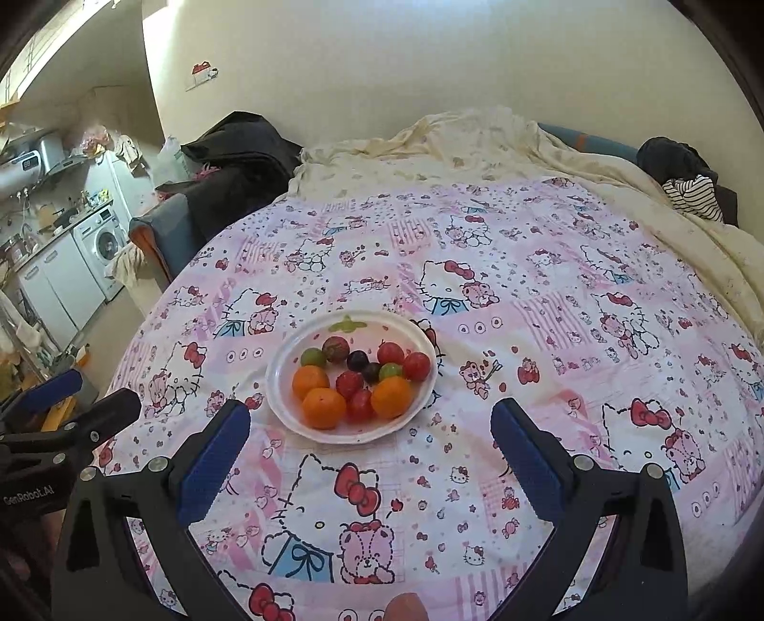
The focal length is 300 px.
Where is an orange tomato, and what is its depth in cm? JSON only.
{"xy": [309, 378], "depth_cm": 31.2}
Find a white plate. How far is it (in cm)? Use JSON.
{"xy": [383, 326], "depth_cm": 39.1}
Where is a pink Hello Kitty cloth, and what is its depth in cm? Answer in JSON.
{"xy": [542, 298], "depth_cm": 36.2}
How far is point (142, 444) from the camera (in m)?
0.250
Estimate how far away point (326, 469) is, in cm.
25.6
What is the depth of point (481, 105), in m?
1.236
